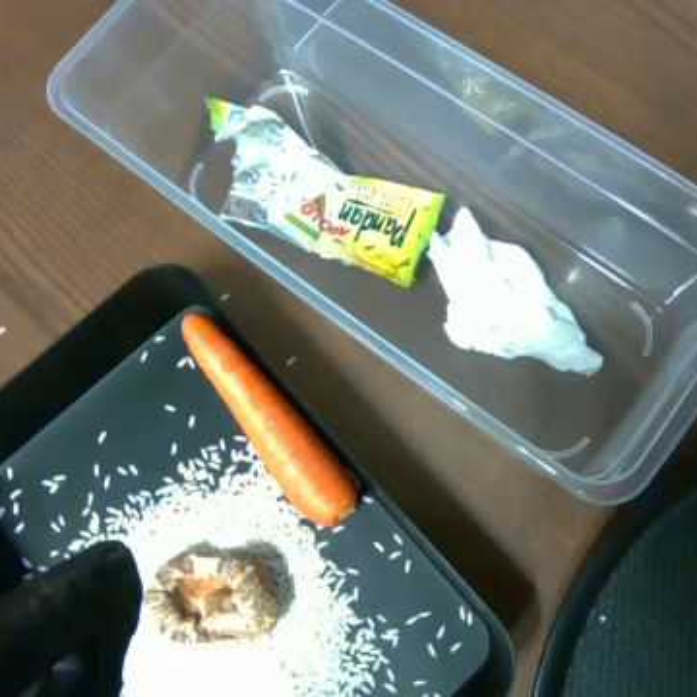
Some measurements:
- How far is the carrot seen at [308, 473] from me, looking through this camera in cm?
- About 31.1 cm
- gripper axis vs the white tissue: inside 3 cm?
- No
- Give the lateral move that would center the gripper on the carrot. (Unit: cm)
- Left 6.2 cm
- Still short of the white tissue after the jaws advance 30 cm straight ahead?
- No
